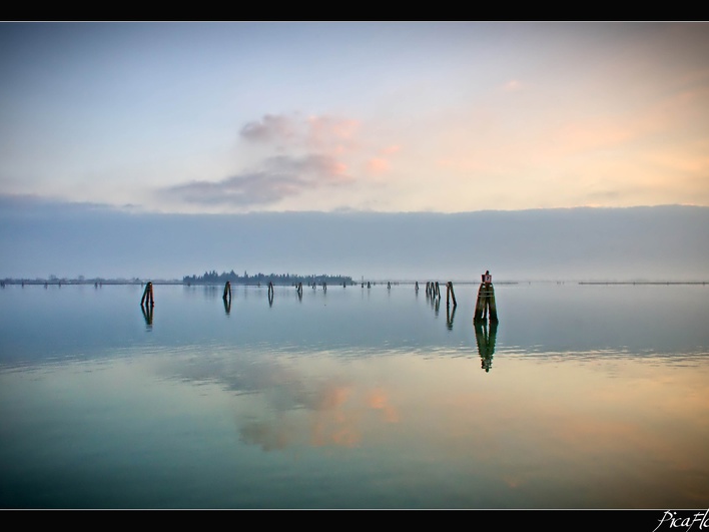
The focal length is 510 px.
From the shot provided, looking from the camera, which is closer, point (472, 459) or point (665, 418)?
point (472, 459)

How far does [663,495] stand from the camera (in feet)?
24.0

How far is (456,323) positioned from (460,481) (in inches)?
1022

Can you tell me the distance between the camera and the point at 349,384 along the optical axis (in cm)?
1394

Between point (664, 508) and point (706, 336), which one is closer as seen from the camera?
point (664, 508)

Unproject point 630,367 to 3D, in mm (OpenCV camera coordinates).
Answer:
(8940, 3286, 16736)

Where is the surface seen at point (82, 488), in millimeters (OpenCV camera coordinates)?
(-3886, 3179, 7250)

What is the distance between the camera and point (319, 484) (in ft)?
23.9

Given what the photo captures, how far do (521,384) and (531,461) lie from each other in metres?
6.06

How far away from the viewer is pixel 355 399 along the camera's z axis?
1223 centimetres

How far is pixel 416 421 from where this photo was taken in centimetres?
1040

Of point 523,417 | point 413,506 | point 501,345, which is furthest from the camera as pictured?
point 501,345

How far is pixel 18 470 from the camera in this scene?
26.3ft

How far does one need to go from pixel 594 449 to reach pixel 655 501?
1.69 m

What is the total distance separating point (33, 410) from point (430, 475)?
30.4ft

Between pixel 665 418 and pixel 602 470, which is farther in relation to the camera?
pixel 665 418

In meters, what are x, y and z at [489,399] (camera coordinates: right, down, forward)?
(3.21, 3.19, 12.28)

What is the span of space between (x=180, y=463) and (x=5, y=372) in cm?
1168

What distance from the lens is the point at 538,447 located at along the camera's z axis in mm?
8855

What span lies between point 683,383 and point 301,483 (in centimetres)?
1193

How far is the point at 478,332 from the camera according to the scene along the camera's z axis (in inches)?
1072

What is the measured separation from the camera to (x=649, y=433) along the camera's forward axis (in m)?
9.81

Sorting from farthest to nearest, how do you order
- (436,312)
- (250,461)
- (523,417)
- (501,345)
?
(436,312), (501,345), (523,417), (250,461)
